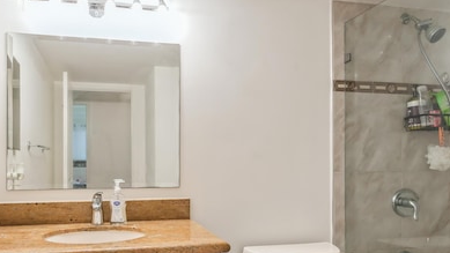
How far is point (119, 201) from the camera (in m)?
1.746
